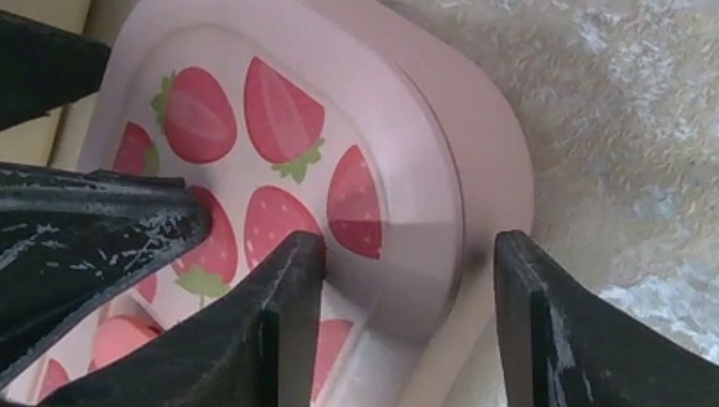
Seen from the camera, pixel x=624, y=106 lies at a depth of 16 centimeters.
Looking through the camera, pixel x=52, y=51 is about 20 centimeters away.
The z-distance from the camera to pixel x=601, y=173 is 17 centimeters.
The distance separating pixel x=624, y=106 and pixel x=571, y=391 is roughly 9 centimeters.
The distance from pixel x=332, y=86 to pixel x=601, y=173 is 7 centimeters.
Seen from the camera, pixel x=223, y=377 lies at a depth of 8 centimeters.
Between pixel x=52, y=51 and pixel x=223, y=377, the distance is 15 centimeters.
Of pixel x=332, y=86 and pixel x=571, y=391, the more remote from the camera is pixel x=332, y=86.
